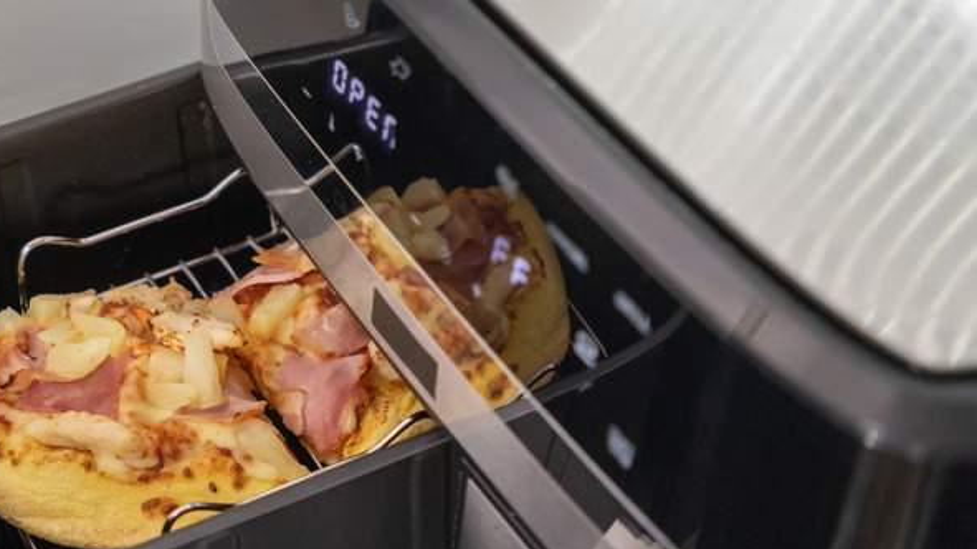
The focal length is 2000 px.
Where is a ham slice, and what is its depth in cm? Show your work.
Position in the image: (78, 392)
Edge pixels: (19, 405), (121, 382)
Span in pixels = sqrt((121 - 19)^2 + (405 - 382)^2) = 105 px
True span: about 3.6 cm
Distance from the camera = focal length * true span / span in pixels = 2000 * 3.6 / 105 = 68.6 cm
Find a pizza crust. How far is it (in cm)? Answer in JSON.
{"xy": [78, 467], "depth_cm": 67.8}
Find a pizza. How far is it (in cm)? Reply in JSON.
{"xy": [95, 415], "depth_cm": 68.1}
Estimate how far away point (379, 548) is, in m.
0.635
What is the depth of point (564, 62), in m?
0.529
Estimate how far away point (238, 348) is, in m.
0.713
